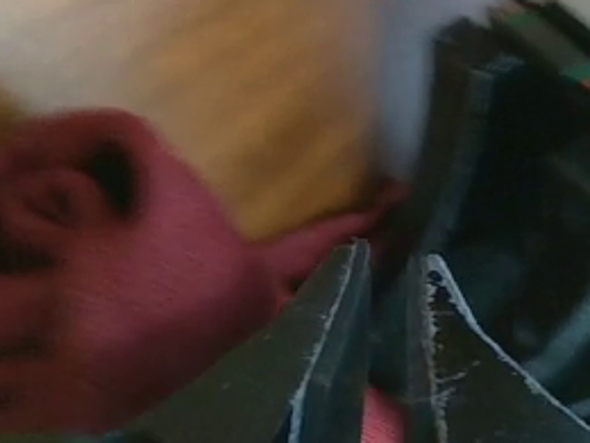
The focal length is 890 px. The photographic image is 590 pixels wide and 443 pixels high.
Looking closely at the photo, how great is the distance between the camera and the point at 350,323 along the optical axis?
13.0 cm

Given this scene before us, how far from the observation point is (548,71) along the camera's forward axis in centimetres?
17.3

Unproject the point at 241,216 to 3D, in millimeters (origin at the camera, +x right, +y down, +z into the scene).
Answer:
(-11, -1, 196)

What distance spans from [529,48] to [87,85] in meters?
0.09

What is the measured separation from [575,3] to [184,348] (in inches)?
4.01

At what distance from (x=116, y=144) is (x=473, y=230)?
0.304 feet

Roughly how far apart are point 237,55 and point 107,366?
0.07m

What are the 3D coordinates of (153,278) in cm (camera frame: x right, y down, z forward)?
(-2.1, 0.8, 13.9)

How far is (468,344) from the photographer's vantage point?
0.11 m

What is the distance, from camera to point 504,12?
0.19 m

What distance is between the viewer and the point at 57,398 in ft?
0.43

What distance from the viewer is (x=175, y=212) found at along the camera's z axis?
0.14 metres

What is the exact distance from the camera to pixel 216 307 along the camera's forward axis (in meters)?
0.15

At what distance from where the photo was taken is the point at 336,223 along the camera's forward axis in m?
0.23

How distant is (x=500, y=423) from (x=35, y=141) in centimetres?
9.1

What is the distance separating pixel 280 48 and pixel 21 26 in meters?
0.06

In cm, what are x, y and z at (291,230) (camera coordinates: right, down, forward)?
(0.0, 0.2, 21.4)

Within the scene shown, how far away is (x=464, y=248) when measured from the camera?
0.21 m
